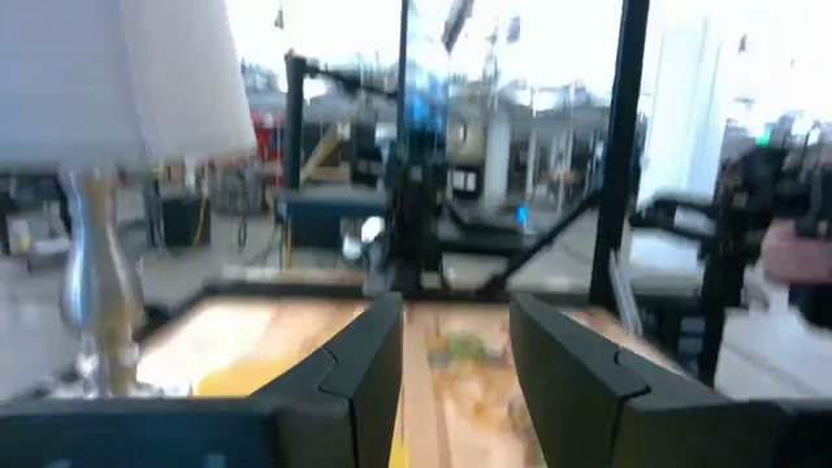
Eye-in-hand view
forward reach from fingertips to the lamp at (122, 92) (mm) = 187
lateral move to align with the lamp at (122, 92) (mm; positive means right) = -202
up-down alignment to the lamp at (122, 92), tool frame (mm; count up as positive) = 52
